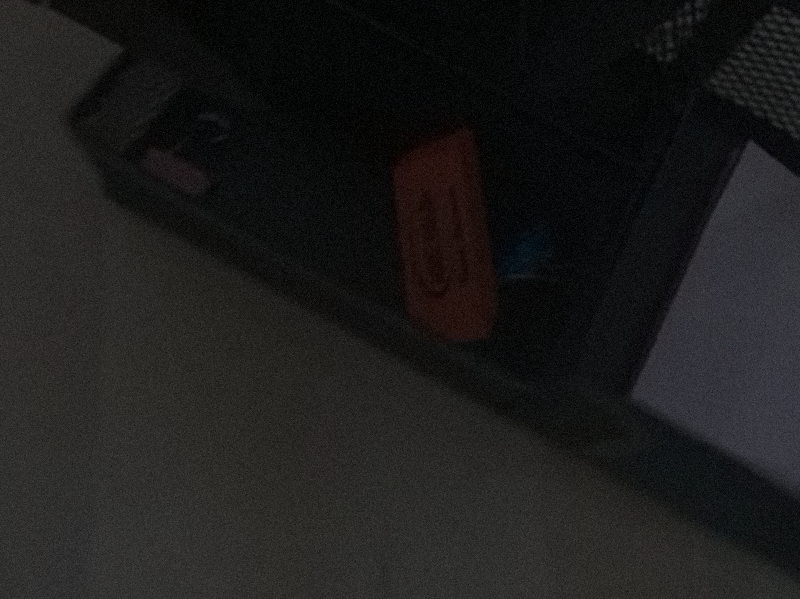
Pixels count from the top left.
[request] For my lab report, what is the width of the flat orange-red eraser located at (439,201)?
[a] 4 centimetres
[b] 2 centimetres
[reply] b
